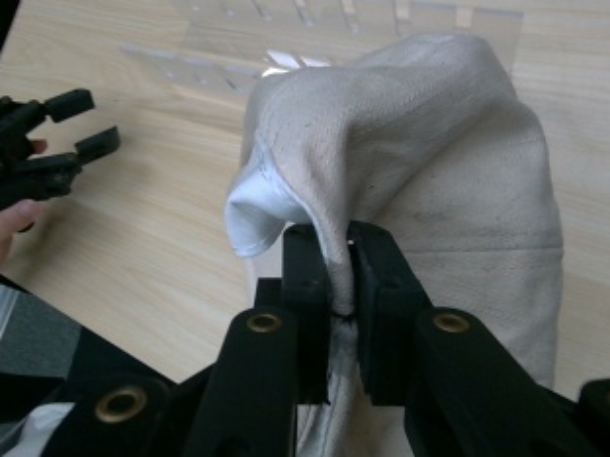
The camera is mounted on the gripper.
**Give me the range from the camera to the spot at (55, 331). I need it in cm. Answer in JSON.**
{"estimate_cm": 127.5}

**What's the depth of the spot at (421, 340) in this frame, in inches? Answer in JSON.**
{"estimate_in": 2.7}

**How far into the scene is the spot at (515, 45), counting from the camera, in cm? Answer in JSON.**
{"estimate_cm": 26.7}

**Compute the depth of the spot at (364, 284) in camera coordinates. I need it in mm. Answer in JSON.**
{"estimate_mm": 86}

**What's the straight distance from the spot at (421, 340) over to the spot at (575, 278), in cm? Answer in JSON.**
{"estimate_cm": 24.6}

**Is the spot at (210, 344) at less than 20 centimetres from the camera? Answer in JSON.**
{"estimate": false}

